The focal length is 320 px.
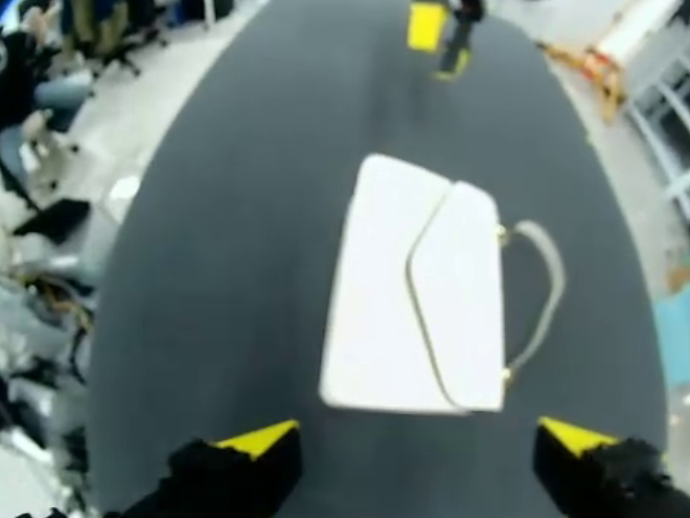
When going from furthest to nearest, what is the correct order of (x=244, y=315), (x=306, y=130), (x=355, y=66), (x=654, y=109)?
(x=654, y=109) → (x=355, y=66) → (x=306, y=130) → (x=244, y=315)

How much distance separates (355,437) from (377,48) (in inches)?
22.26

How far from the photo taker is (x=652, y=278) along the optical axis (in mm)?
1347

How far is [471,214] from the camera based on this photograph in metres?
0.27

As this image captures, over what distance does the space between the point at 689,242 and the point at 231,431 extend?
3212mm

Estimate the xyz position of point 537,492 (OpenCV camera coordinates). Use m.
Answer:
(0.173, 0.220, 0.208)

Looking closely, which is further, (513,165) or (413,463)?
(513,165)

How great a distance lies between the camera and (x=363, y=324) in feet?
0.69

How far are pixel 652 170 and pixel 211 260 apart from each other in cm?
342.1

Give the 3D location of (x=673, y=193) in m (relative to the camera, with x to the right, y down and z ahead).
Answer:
(2.718, -0.735, 1.687)

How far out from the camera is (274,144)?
0.35 m

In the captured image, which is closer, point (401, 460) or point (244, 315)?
point (401, 460)

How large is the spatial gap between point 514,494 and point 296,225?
0.33 metres

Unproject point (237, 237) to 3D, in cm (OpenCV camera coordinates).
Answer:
(-10.1, -2.2, 29.6)

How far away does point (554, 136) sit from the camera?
0.44 metres

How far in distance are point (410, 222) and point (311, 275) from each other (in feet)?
0.32

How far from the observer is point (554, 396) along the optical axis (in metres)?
0.25

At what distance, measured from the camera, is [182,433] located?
21.6 centimetres

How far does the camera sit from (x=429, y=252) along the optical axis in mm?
240

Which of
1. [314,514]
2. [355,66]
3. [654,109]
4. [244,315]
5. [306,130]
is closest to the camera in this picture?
[314,514]

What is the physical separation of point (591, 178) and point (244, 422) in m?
0.58

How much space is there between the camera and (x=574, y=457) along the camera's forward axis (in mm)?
61
